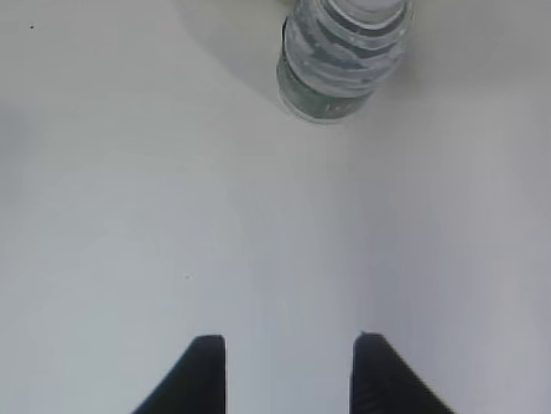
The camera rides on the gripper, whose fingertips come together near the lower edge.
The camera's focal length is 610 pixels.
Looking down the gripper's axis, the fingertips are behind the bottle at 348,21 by 16.6 centimeters.
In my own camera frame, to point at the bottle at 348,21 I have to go up.
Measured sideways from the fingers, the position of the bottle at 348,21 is 2.6 centimeters right.
